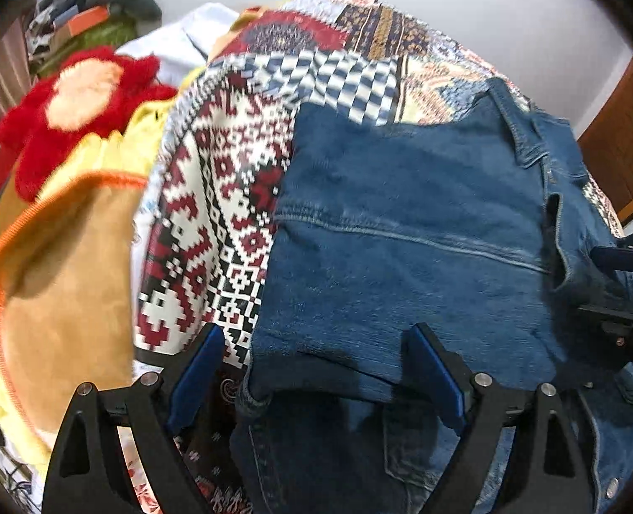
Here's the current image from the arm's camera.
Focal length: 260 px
**Question:** Is it the case that the denim jacket seen at (407, 238) lies farther from the camera than the surface at (348, 42)?
**Answer:** no

**Question:** Need depth of the patterned bedspread seen at (215, 205) from the camera. Roughly is fine.
**Answer:** That's 162 millimeters.

**Question:** Looking at this photo, what's the depth of the surface at (360, 431)? Roughly is fine.
**Answer:** I'd say 115 millimeters.

**Question:** The surface at (266, 125): less than 240 millimeters from camera?
**Answer:** yes

